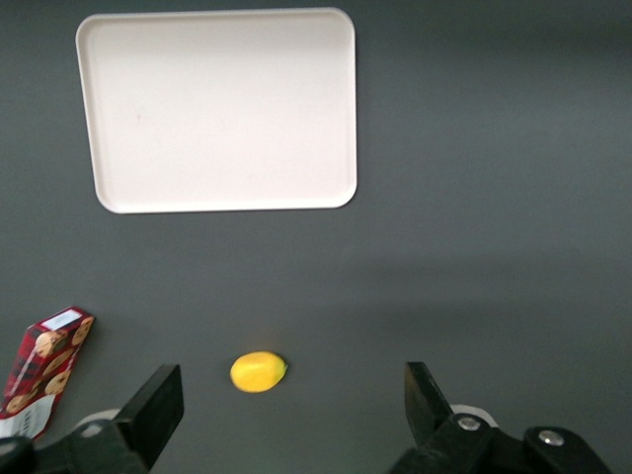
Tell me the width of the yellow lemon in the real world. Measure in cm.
Roughly 5.6cm.
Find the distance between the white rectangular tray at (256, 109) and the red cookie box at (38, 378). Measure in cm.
Roughly 50.2cm.
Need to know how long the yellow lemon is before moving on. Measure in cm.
Roughly 8.1cm.
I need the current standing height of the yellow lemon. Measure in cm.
Roughly 4.4cm.
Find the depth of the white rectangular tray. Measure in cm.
Roughly 54.3cm.
